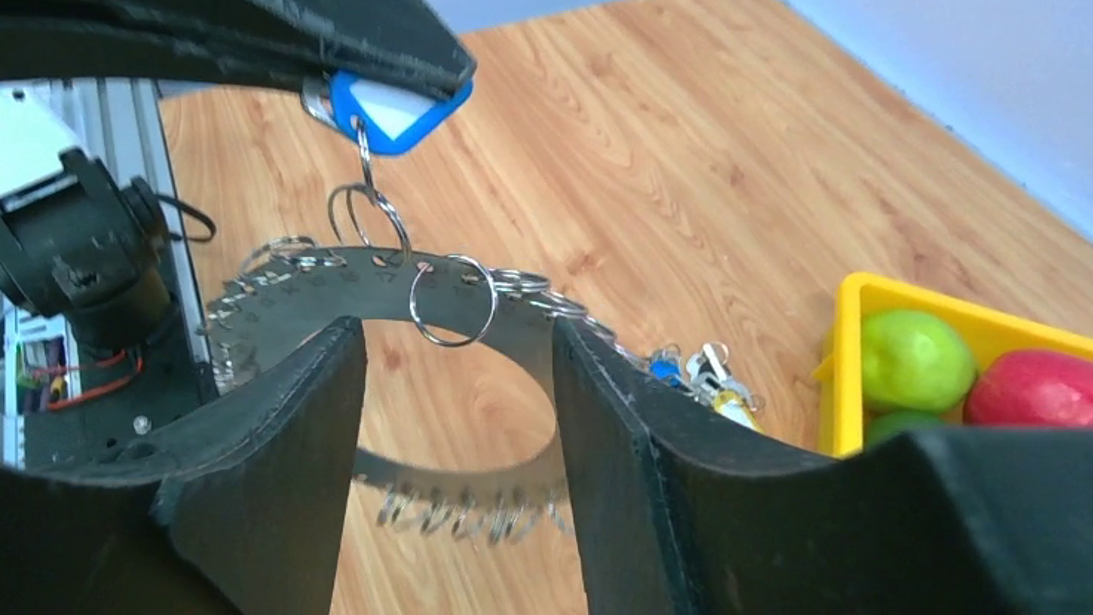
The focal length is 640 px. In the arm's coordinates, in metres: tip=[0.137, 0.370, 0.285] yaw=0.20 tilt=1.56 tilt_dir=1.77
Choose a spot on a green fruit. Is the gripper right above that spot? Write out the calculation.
Green fruit: at (917, 357)
Where the gripper would land: (432, 592)
Gap right in the picture ≈ 0.293 m
Gap up in the picture ≈ 0.118 m
Picture right, in the arm's axes = (cos(yaw), sin(yaw)) = (cos(0.20), sin(0.20)) = (0.980, 0.199)
Picture up, in the arm's axes = (-sin(yaw), cos(yaw)) = (-0.199, 0.980)
Move = gap right × picture right + gap up × picture up = 0.293 × (0.980, 0.199) + 0.118 × (-0.199, 0.980) = (0.264, 0.174) m
Target = tip + move = (0.137, 0.370) + (0.264, 0.174) = (0.401, 0.544) m
Distance to move = √(0.264² + 0.174²) = 0.316 m
Lined up (within 0.02 m)? 0.316 ≥ 0.02, so no
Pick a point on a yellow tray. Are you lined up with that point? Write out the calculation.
Yellow tray: at (995, 333)
Where the gripper would land: (432, 592)
Gap right in the picture ≈ 0.364 m
Gap up in the picture ≈ 0.143 m
Picture right, in the arm's axes = (cos(yaw), sin(yaw)) = (cos(0.20), sin(0.20)) = (0.980, 0.199)
Picture up, in the arm's axes = (-sin(yaw), cos(yaw)) = (-0.199, 0.980)
Move = gap right × picture right + gap up × picture up = 0.364 × (0.980, 0.199) + 0.143 × (-0.199, 0.980) = (0.328, 0.213) m
Target = tip + move = (0.137, 0.370) + (0.328, 0.213) = (0.465, 0.583) m
Distance to move = √(0.328² + 0.213²) = 0.391 m
Lined up (within 0.02 m)? 0.391 ≥ 0.02, so no
